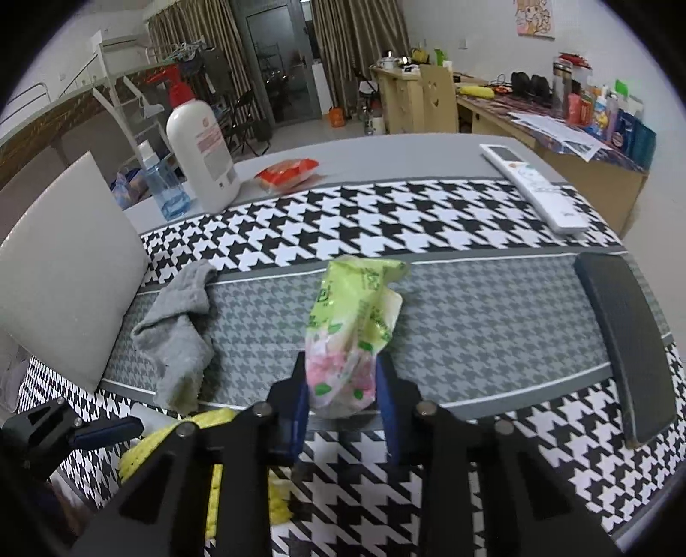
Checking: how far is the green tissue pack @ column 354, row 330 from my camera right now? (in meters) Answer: 0.106 m
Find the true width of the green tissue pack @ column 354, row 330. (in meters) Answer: 0.036 m
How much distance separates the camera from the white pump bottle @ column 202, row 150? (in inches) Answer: 9.1 in
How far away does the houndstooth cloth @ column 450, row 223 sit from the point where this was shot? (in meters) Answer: 0.211 m
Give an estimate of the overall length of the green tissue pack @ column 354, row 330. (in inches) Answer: 3.0 in
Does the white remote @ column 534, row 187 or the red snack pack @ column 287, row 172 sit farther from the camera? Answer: The red snack pack
